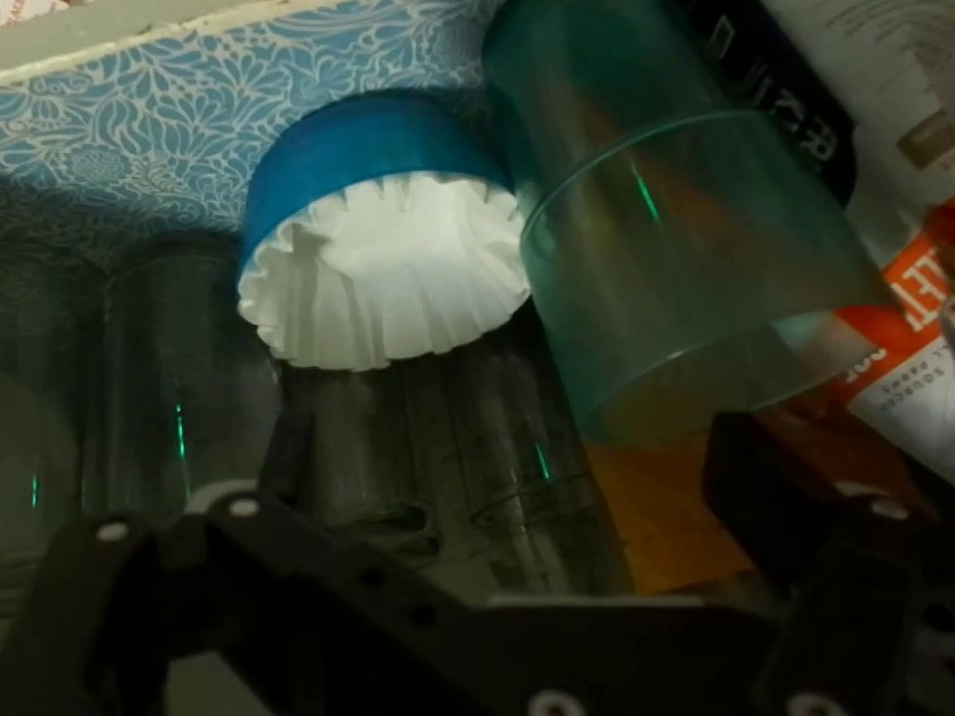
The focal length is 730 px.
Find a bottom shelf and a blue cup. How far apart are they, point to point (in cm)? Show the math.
Bottom shelf: pixel (56, 130), depth ≈ 24.6 cm
Blue cup: pixel (366, 149), depth ≈ 24.1 cm
Offset across the image ≈ 10.5 cm
Depth offset = 24.6 - 24.1 = 0.5 cm
Straight-line distance = √(offset across the image² + depth offset²) = √(10.5² + 0.5²) = 10.5 cm
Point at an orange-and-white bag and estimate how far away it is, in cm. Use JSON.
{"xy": [922, 327], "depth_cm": 20.4}
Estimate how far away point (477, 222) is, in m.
0.282
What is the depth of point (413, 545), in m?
0.344
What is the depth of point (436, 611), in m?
0.086
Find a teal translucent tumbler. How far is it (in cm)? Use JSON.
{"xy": [684, 240], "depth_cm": 18.9}
